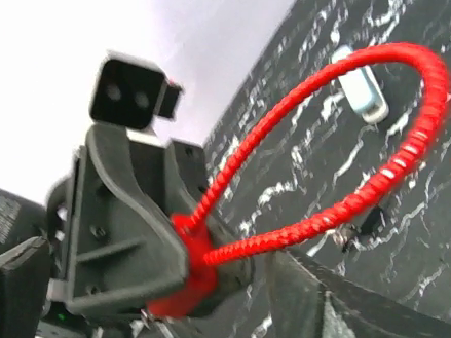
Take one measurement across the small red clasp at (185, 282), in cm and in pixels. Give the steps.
Actual size ≈ 4.0 cm
Edges: (175, 318), (201, 226)
Size in the image = sqrt((201 - 175)^2 + (318 - 226)^2) = 96 px
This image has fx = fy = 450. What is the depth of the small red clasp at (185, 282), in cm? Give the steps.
Distance from the camera = focal length * actual size / size in the image = 450 * 4.0 / 96 = 18.8 cm
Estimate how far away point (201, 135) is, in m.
0.868
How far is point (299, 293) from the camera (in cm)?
11.2
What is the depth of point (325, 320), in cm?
9.3
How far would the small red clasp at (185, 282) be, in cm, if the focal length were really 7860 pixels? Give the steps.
Distance from the camera = focal length * actual size / size in the image = 7860 * 4.0 / 96 = 327.5 cm
